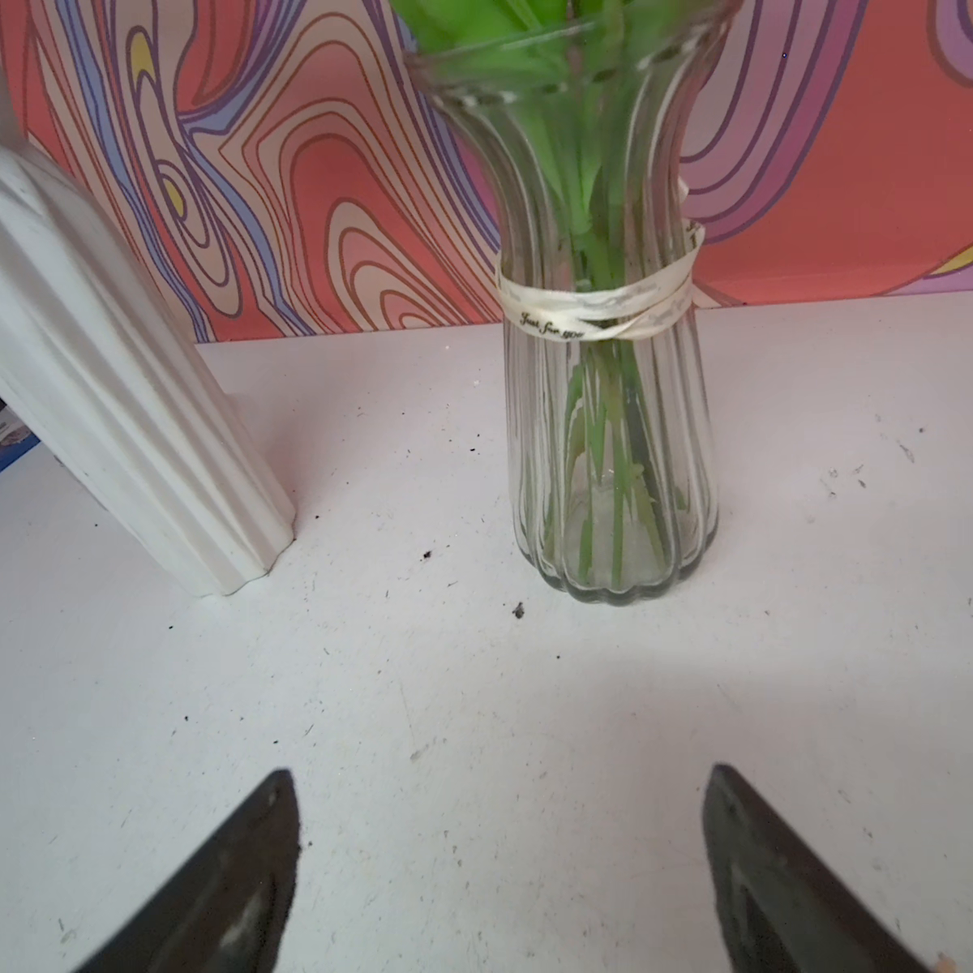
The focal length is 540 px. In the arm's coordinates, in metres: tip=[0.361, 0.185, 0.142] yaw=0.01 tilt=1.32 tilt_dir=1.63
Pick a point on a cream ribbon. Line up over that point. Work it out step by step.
Cream ribbon: at (632, 302)
Spot straight below the gripper: (581, 964)
Offset right in the picture ≈ 0.044 m
Offset up in the picture ≈ 0.136 m
Picture right, in the arm's axes = (cos(yaw), sin(yaw)) = (cos(0.01), sin(0.01)) = (1.000, 0.010)
Picture up, in the arm's axes = (-sin(yaw), cos(yaw)) = (-0.010, 1.000)
Move = offset right × picture right + offset up × picture up = 0.044 × (1.000, 0.010) + 0.136 × (-0.010, 1.000) = (0.043, 0.136) m
Goal = tip + move = (0.361, 0.185) + (0.043, 0.136) = (0.404, 0.321) m
Length of the move = √(0.043² + 0.136²) = 0.143 m
Already lined up (within 0.02 m)? 0.143 ≥ 0.02, so no
